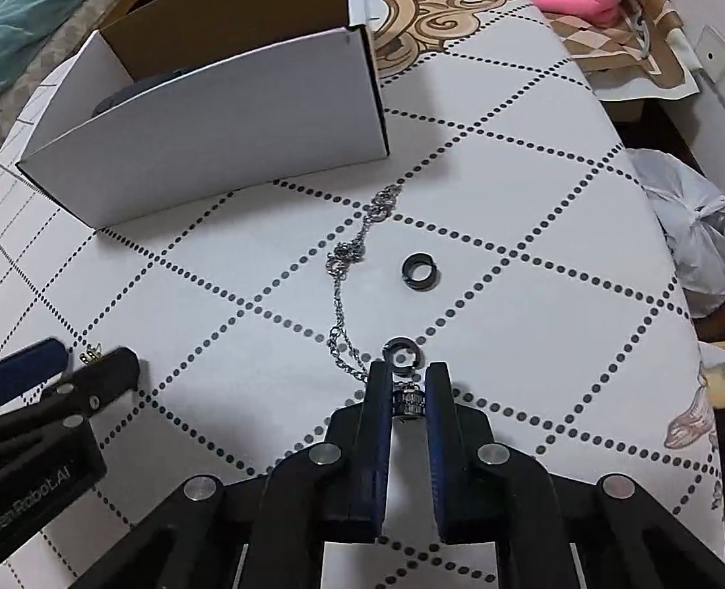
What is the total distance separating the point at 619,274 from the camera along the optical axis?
0.443 feet

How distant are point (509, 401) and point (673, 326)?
73 mm

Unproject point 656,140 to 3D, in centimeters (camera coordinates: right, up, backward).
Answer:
(53.9, 28.4, -56.9)

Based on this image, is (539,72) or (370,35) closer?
(370,35)

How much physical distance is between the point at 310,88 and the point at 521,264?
10.4 centimetres

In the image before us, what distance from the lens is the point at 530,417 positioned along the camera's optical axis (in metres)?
0.125

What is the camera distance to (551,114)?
0.170 metres

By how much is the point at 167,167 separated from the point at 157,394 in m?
0.101

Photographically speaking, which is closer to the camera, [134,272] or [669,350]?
[669,350]

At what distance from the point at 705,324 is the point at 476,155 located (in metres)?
0.590

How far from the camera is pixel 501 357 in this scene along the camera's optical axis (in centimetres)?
13.5

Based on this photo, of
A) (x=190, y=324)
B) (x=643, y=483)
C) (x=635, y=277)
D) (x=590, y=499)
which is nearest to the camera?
(x=590, y=499)

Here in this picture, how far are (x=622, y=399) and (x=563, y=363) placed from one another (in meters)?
0.026

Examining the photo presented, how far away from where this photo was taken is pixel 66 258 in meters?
0.204

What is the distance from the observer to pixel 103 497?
143mm

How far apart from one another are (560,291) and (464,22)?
0.617ft

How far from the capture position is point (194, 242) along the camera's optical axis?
18.2 centimetres

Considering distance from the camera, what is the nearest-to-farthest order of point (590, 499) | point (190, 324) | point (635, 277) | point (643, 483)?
point (590, 499)
point (643, 483)
point (635, 277)
point (190, 324)

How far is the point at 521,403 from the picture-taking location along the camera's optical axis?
128 mm

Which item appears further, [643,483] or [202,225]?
[202,225]

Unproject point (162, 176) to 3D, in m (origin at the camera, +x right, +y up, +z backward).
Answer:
(-0.097, 0.054, -0.172)

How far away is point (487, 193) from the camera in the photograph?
0.525ft

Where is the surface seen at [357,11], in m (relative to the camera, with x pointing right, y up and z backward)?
(-0.004, 0.097, -0.116)
